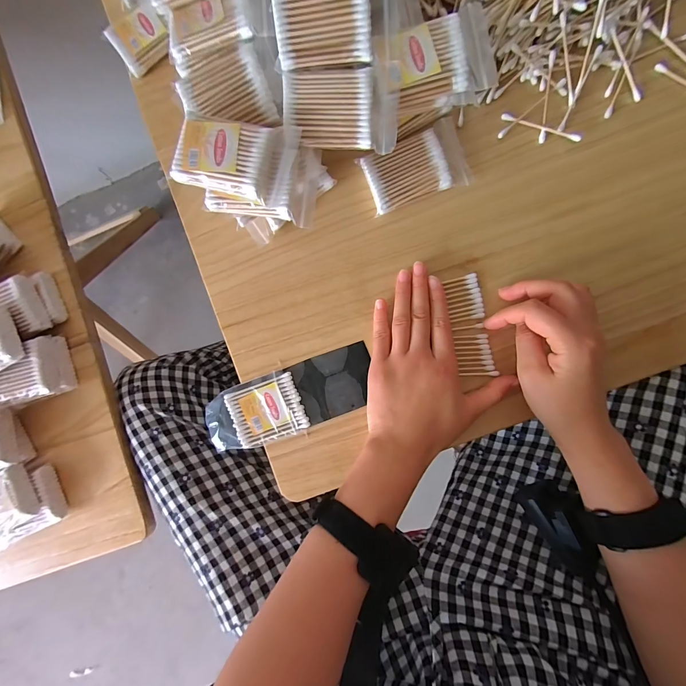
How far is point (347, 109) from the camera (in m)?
0.25
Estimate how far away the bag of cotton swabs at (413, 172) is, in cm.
30.0
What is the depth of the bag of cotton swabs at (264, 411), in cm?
31.6
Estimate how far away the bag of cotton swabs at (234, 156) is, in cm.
25.2
